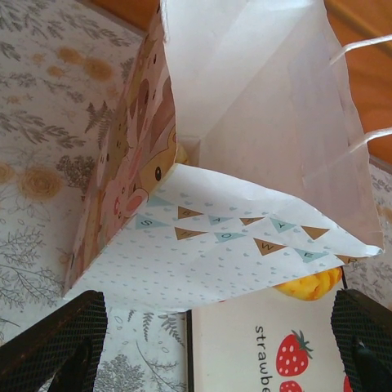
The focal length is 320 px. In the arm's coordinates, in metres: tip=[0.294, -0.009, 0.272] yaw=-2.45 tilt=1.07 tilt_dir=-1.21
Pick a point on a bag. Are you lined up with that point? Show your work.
Bag: at (263, 122)
Where the gripper would land, going straight down: (76, 352)
Error right in the picture ≈ 0.095 m
Error up in the picture ≈ 0.181 m
Picture right, in the arm's axes = (cos(yaw), sin(yaw)) = (cos(-2.45), sin(-2.45)) = (-0.770, -0.638)
Picture up, in the arm's axes = (-sin(yaw), cos(yaw)) = (0.638, -0.770)
Move = error right × picture right + error up × picture up = 0.095 × (-0.770, -0.638) + 0.181 × (0.638, -0.770) = (0.042, -0.200) m
Target = tip + move = (0.294, -0.009) + (0.042, -0.200) = (0.336, -0.209) m
Length of the move = √(0.042² + (-0.200)²) = 0.204 m
Lined up (within 0.02 m)? 0.204 ≥ 0.02, so no
